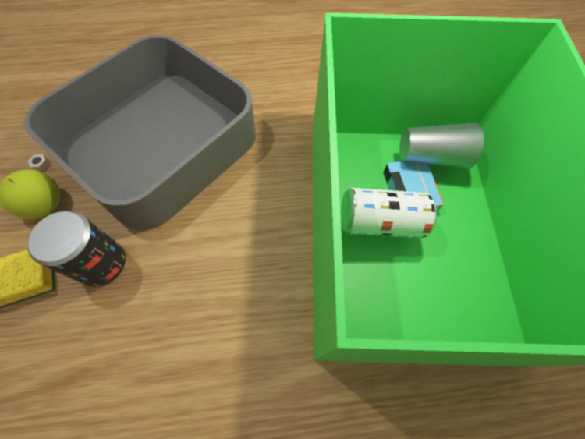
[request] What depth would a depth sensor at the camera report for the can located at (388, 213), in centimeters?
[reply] about 44.1 cm
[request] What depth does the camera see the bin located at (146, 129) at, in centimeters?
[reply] about 60.4 cm
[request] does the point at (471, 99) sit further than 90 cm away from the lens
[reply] nope
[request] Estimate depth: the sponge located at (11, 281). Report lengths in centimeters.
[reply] about 44.6 cm
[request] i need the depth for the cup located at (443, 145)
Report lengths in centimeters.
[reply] about 50.0 cm
